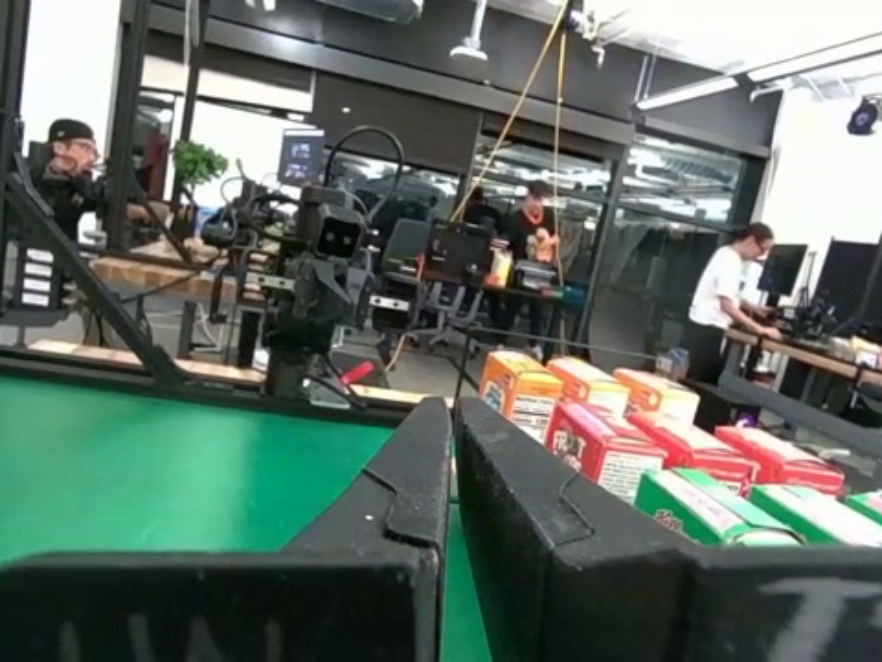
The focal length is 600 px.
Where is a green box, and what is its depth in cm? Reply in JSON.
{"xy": [686, 499], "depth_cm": 26.5}
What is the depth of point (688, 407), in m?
0.509
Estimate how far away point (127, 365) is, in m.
0.777
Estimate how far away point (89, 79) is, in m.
3.873
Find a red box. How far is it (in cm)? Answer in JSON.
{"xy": [787, 466], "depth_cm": 36.3}
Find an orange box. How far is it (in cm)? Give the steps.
Pixel: (590, 387)
Edge pixels: (547, 365), (626, 404)
Apparent size = sqrt((626 - 547)**2 + (404 - 365)**2) = 88 px
True size ~ 7.6 cm
Depth = focal length * true size / apparent size = 600 * 7.6 / 88 = 51.8 cm
